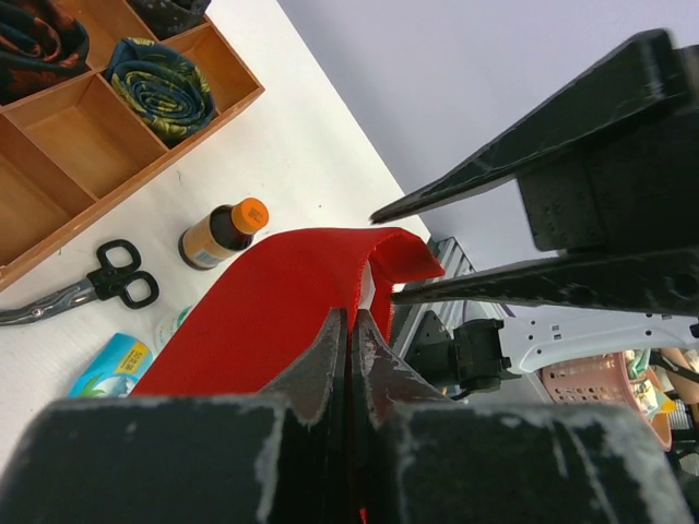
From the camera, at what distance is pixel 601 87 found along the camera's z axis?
13.2 centimetres

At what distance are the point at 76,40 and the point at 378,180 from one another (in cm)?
46.3

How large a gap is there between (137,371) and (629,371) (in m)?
0.899

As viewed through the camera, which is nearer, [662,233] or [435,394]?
[435,394]

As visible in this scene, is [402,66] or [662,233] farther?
[402,66]

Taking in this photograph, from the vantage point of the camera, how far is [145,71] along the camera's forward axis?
0.384 meters

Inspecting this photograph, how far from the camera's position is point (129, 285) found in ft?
1.189

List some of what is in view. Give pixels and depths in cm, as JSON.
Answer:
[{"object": "red pouch", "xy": [273, 306], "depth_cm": 16.8}]

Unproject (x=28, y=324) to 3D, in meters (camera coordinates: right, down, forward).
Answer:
(-0.235, 0.046, 0.302)

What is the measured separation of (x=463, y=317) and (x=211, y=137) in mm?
518

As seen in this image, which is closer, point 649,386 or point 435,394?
point 435,394

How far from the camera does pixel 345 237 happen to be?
0.171m

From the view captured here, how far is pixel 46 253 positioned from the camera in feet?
1.002

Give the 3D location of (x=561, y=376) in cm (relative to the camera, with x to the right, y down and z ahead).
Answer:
(44.3, 24.7, 91.1)

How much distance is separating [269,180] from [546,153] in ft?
1.369

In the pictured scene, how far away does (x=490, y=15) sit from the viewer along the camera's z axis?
610 millimetres

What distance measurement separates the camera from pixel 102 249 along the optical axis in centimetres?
35.2

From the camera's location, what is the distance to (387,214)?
0.190 metres
